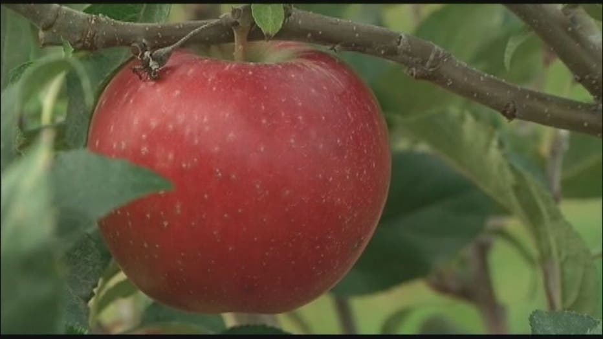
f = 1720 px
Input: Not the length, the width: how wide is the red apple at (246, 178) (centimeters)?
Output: 7.8 cm
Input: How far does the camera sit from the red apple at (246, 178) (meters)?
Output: 0.447 m
